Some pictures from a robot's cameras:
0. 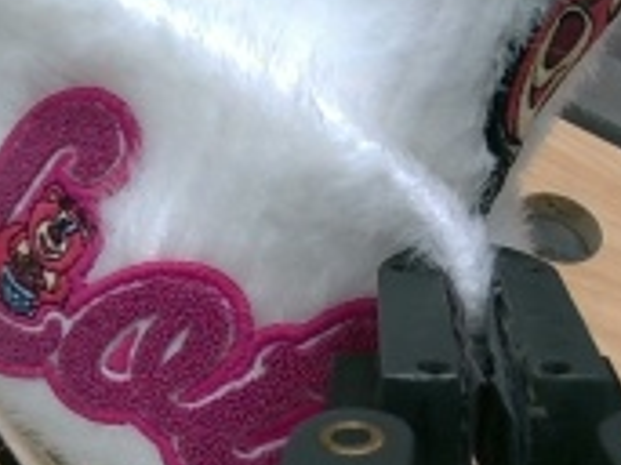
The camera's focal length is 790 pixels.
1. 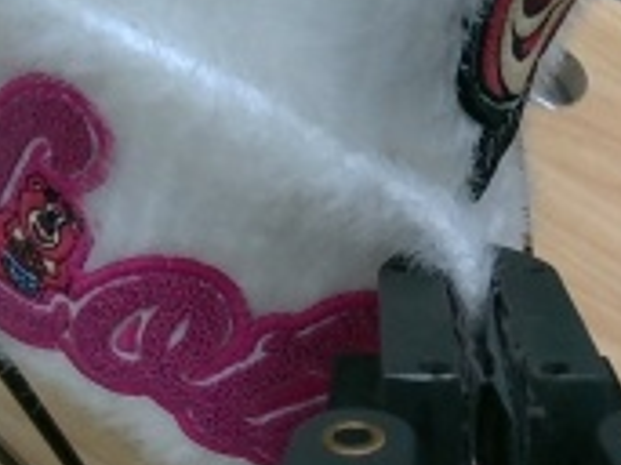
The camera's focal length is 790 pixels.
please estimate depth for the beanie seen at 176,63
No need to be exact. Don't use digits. Ninety-eight millimetres.
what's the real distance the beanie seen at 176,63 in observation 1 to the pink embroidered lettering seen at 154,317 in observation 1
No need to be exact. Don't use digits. Thirty-eight millimetres.
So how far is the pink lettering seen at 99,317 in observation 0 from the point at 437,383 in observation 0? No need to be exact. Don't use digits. Sixty-two millimetres.
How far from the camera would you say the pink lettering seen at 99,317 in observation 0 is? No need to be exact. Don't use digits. One hundred nineteen millimetres.
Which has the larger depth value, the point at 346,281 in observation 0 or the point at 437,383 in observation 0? The point at 346,281 in observation 0.
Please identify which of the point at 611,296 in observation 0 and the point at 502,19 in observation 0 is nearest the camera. The point at 502,19 in observation 0.
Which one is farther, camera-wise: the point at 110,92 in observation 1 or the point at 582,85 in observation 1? The point at 582,85 in observation 1.
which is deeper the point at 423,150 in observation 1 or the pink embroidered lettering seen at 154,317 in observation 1 The pink embroidered lettering seen at 154,317 in observation 1.
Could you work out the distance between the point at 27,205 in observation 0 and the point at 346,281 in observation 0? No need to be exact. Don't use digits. Fifty millimetres.
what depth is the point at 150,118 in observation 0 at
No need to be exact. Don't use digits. One hundred four millimetres.
